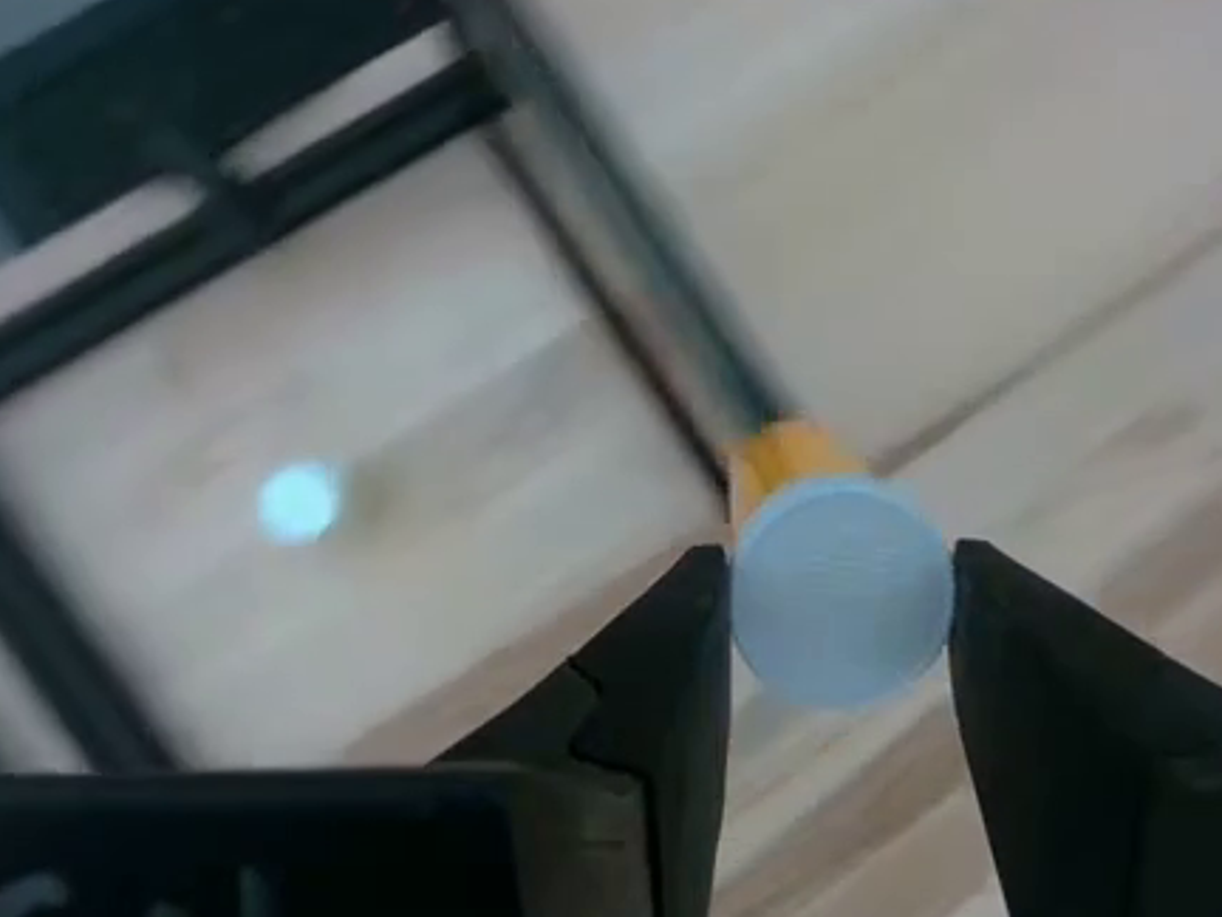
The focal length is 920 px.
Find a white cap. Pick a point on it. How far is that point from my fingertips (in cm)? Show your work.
Where the fingertips would meet: at (832, 591), depth ~ 11.0 cm
White cap: at (841, 558), depth ~ 10.2 cm
Ahead = object depth - fingertip depth = 10.2 - 11.0 = -0.8 cm
Right of the fingertips ~ 0.0 cm
Down from the fingertips ~ -0.5 cm
Straight-line distance = sqrt(ahead**2 + right**2 + down**2) = sqrt((-0.8)**2 + 0.0**2 + (-0.5)**2) = 0.9 cm
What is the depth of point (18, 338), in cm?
34.8
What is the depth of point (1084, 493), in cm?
42.0
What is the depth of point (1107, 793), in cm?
6.6
